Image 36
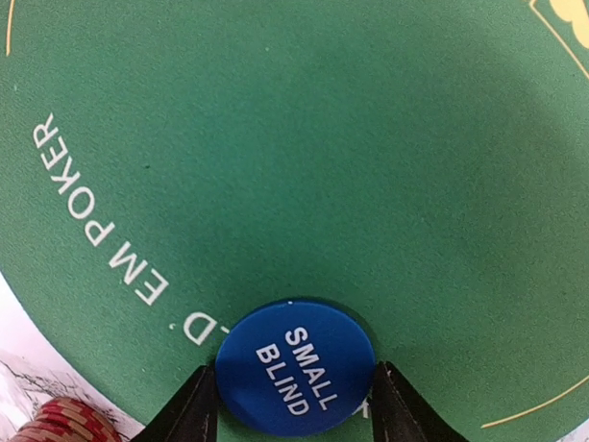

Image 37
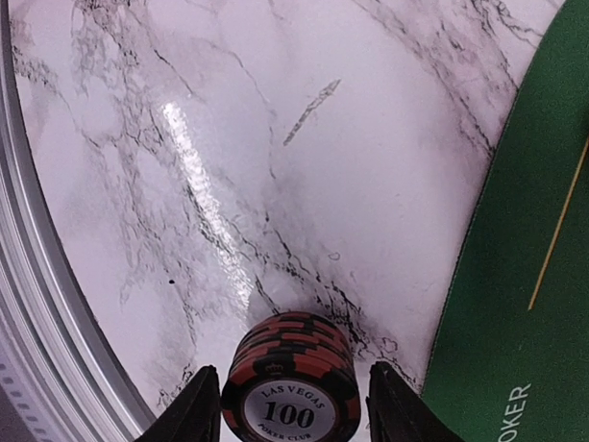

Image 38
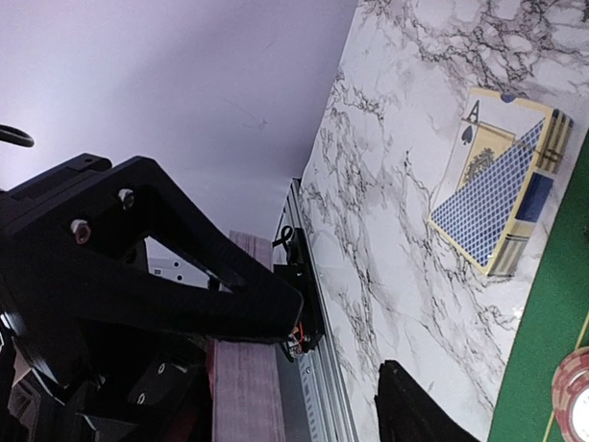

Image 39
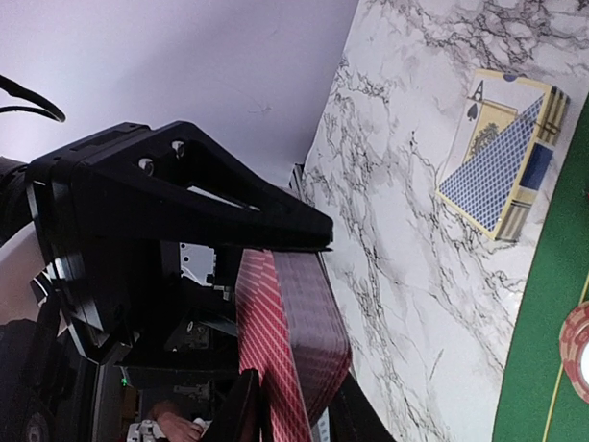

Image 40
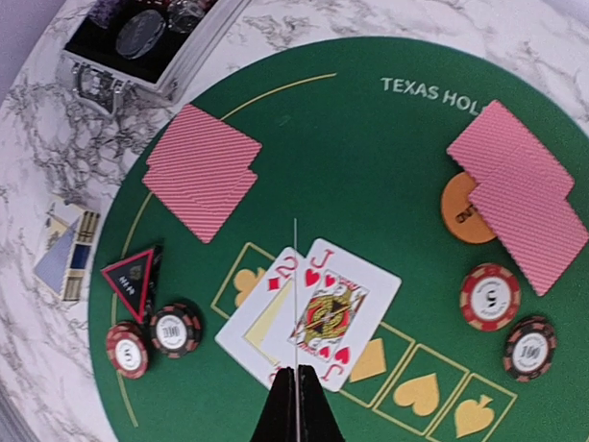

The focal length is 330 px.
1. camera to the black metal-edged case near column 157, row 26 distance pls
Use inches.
11.0 inches.
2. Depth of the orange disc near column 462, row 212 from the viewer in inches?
7.8 inches.
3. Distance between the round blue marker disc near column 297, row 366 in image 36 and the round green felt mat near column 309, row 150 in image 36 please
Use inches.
2.4 inches.
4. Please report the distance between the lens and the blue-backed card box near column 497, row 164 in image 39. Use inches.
6.3 inches.
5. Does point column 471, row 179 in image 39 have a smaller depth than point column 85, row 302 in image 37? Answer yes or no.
No.
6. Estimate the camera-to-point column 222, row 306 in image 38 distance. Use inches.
3.1 inches.
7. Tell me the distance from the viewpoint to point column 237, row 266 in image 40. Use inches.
9.2 inches.
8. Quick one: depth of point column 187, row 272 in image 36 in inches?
3.6 inches.
